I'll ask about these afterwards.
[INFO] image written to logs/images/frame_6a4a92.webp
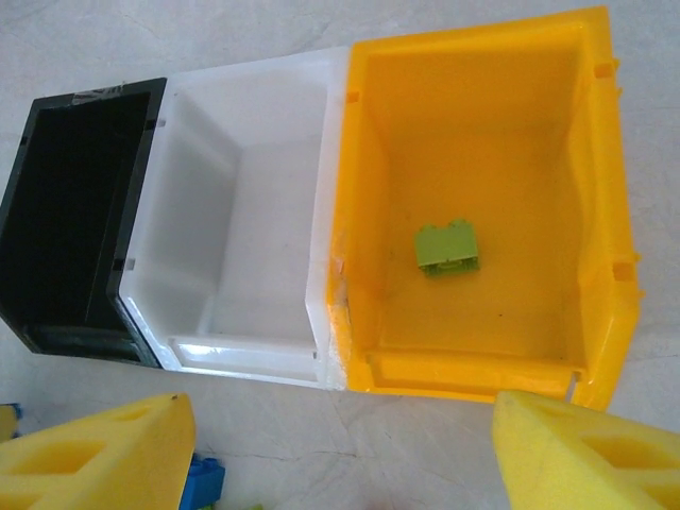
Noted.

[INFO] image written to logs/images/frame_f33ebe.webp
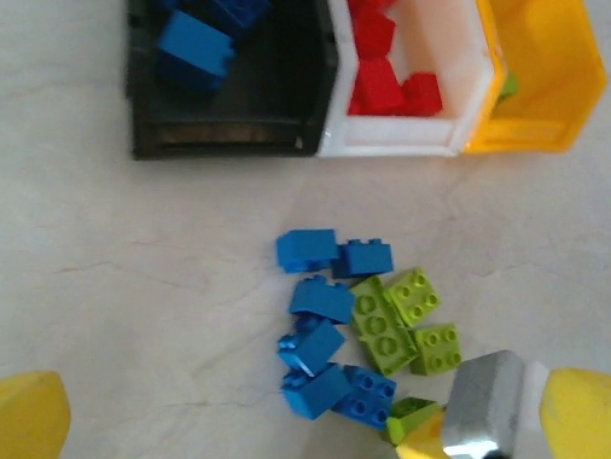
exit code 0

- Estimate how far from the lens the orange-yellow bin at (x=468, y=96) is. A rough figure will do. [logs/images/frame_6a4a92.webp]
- Its depth is about 24 cm.
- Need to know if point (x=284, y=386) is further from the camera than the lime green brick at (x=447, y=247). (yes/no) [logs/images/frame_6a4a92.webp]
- yes
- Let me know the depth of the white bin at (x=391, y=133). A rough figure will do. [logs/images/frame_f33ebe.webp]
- Roughly 33 cm from the viewpoint.
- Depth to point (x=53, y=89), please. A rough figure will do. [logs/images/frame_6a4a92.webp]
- Roughly 44 cm.
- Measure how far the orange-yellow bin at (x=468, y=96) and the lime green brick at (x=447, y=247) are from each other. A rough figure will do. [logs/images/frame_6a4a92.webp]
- Close to 9 cm.
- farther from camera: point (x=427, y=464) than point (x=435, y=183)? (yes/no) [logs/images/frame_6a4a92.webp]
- no
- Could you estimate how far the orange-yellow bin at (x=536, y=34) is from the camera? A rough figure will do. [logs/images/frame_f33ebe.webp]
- About 42 cm from the camera.
